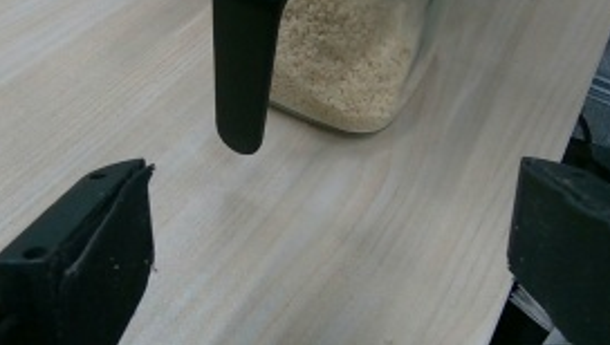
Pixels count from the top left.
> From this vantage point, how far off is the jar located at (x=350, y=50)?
Approximately 5.9 inches.
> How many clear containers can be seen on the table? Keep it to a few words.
Just one
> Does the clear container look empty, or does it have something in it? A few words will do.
It has something in it
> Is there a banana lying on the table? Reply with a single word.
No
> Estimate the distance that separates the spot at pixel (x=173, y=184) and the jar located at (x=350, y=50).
Approximately 2.9 inches.
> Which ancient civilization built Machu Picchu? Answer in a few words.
The Inca
